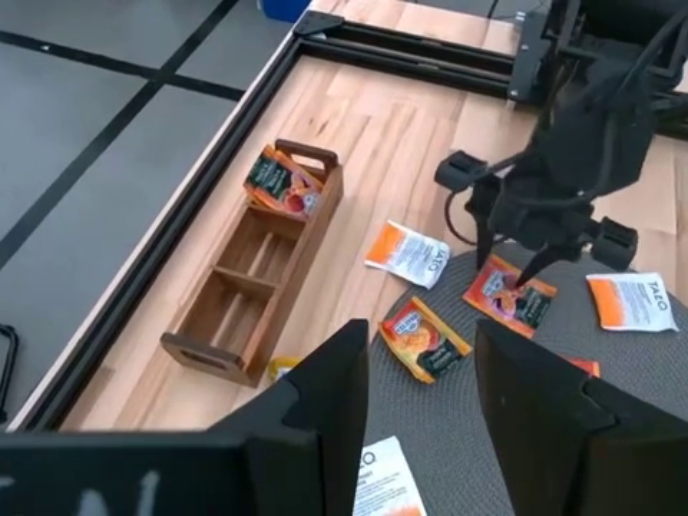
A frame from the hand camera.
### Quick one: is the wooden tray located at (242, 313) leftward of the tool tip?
Yes

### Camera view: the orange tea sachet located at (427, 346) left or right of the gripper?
Right

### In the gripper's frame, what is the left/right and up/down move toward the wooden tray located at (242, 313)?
Left by 14.7 cm and down by 14.5 cm

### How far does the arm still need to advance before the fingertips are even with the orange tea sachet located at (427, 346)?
Approx. 28.4 cm

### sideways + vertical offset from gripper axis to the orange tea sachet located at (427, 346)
Right by 3.1 cm and down by 16.6 cm

